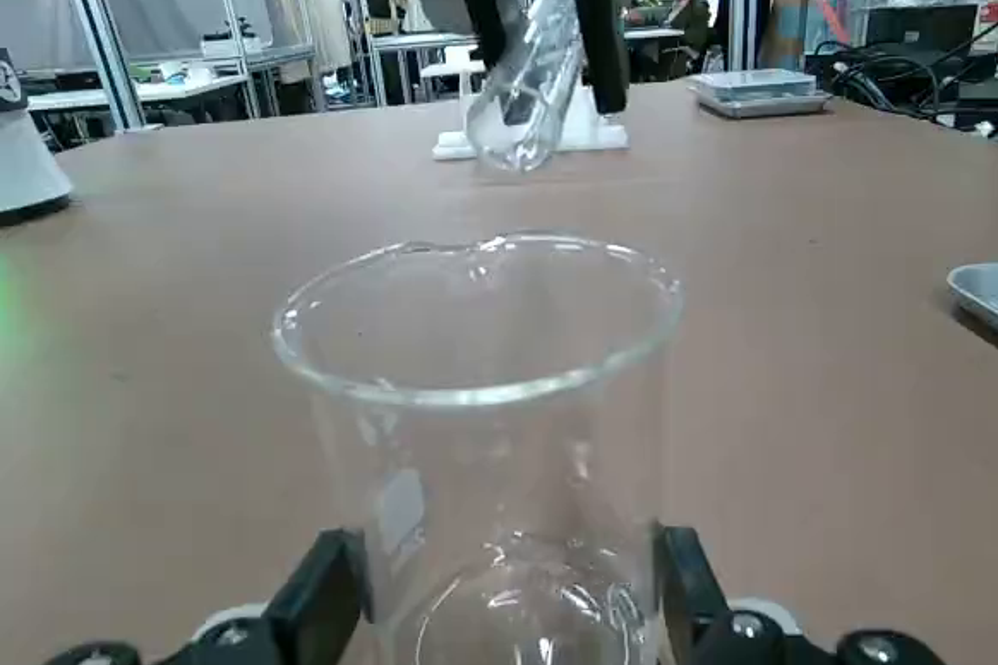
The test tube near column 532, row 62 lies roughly 16.6 cm from the fingertips.
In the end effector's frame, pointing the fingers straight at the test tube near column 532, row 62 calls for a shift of 0.1 cm to the right and 13.4 cm up.
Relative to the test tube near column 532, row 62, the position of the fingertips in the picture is lower.
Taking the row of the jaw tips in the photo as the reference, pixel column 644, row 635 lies below it.
